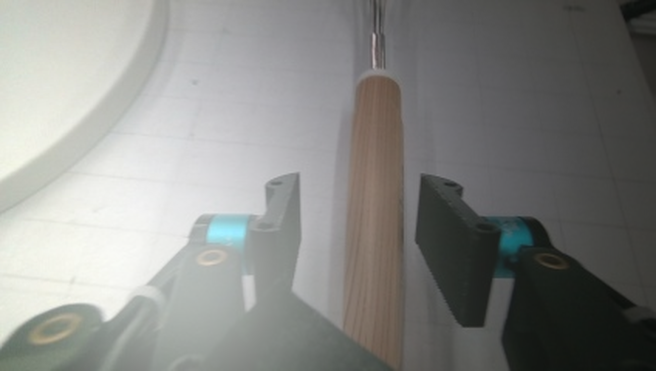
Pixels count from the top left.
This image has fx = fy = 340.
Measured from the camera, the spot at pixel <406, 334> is 10.6 cm away.
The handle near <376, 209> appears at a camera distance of 10.2 cm.
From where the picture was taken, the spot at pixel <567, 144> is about 13.5 cm away.
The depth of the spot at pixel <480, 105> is 14.3 cm.
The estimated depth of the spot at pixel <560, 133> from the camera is 13.7 cm.
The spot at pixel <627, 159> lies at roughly 13.2 cm from the camera.
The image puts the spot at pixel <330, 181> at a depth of 12.8 cm.
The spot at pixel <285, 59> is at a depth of 15.2 cm.
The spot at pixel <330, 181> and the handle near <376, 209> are 3.1 cm apart.
